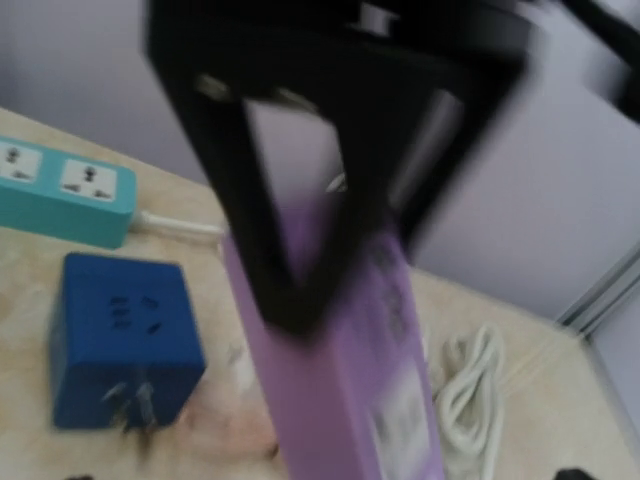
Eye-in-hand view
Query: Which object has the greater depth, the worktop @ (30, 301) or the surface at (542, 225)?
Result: Probably the surface at (542, 225).
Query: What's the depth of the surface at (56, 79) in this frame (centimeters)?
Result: Close to 39.2 centimeters.
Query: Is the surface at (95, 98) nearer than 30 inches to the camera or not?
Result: yes
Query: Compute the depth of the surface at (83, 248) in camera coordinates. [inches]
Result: About 11.8 inches.
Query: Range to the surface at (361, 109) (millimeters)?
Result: 82 millimeters.
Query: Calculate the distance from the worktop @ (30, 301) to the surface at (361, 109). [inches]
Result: Best guess: 9.5 inches.
